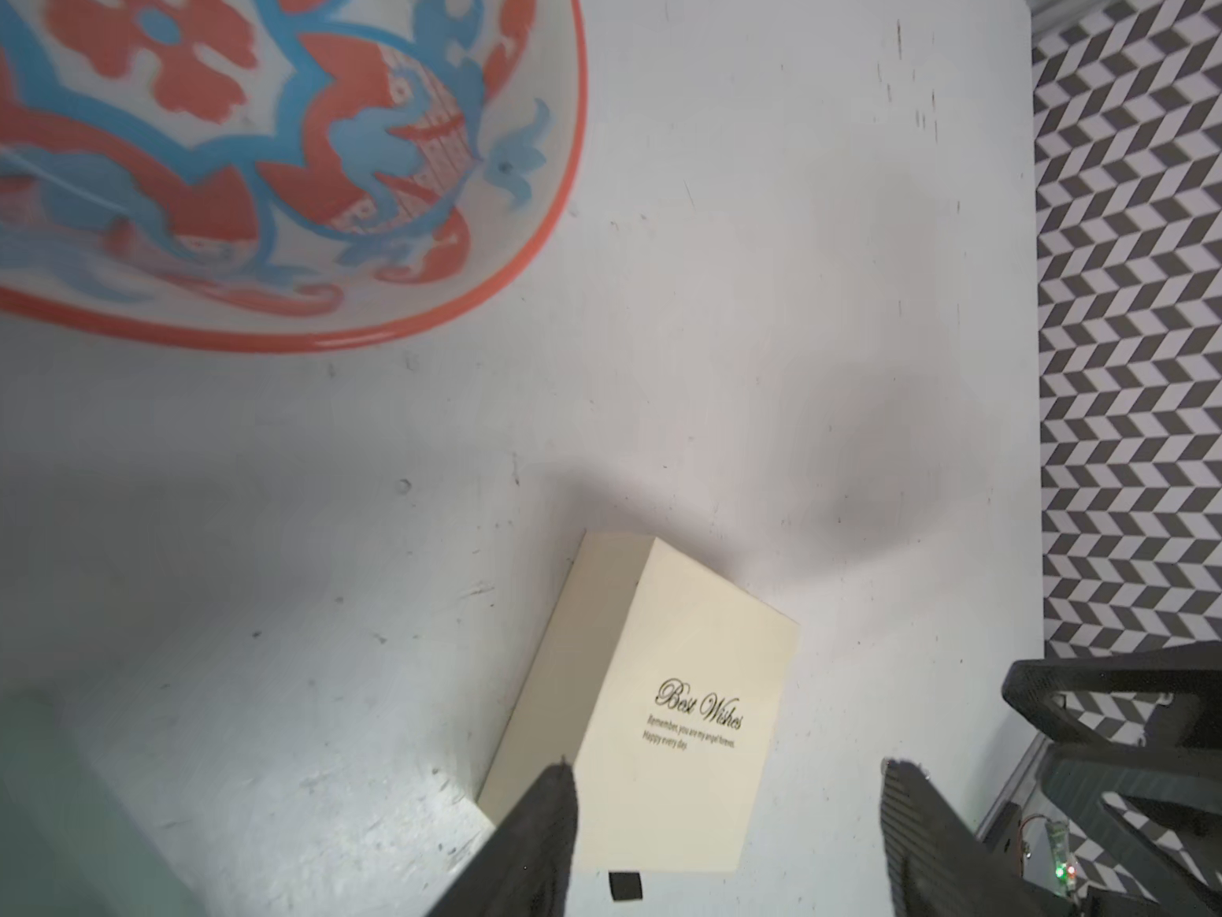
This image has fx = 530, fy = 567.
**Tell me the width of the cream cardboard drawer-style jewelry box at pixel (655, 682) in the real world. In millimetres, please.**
about 85 millimetres

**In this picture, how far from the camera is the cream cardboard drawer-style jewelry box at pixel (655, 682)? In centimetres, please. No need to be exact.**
about 15 centimetres

